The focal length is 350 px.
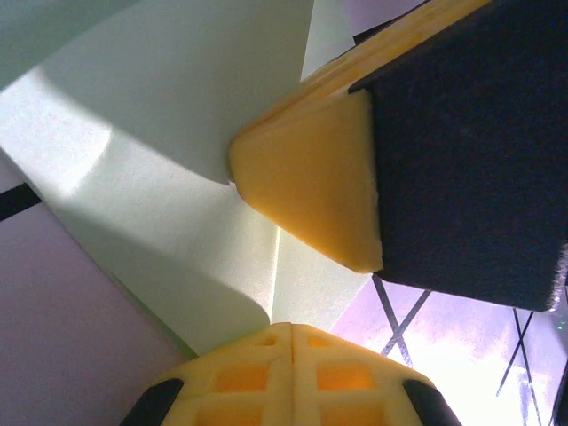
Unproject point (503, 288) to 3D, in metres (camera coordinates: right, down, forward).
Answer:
(0.039, 0.013, 0.062)

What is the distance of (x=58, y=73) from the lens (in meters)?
0.062

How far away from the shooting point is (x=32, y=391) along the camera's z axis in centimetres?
6.1

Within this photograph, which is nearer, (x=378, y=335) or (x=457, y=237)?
(x=457, y=237)

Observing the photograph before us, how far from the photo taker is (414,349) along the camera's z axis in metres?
0.140

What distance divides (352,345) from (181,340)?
3.8 centimetres

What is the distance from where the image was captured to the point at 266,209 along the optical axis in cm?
7.9

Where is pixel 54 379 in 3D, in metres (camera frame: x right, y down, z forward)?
(-0.041, 0.030, 0.063)

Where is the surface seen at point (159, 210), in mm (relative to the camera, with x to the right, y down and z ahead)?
(-26, -1, 75)

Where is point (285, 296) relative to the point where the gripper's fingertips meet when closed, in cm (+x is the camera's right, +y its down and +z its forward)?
(-0.1, -1.2, 0.3)

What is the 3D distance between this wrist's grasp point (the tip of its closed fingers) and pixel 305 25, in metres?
0.089

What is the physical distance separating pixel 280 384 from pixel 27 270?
0.159 ft

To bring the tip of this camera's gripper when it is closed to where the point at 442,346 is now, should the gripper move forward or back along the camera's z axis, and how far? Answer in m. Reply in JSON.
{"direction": "forward", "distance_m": 0.061}

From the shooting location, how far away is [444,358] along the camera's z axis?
0.512ft

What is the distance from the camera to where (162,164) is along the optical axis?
7.5 centimetres

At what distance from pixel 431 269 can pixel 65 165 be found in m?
0.069

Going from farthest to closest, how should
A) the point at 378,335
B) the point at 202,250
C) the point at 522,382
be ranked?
1. the point at 522,382
2. the point at 378,335
3. the point at 202,250

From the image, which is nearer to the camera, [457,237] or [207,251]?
[457,237]

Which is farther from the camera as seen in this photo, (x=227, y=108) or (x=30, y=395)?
(x=227, y=108)

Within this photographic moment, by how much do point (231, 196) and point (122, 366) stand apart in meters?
0.043

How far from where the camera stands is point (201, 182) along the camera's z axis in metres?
0.080

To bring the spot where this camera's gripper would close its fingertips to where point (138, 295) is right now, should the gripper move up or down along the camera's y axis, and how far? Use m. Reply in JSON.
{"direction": "up", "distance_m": 0.017}

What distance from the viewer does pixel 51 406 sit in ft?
0.206

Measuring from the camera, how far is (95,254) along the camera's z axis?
0.219ft

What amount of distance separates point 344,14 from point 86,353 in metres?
0.115

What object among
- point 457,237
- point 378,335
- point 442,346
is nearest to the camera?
point 457,237
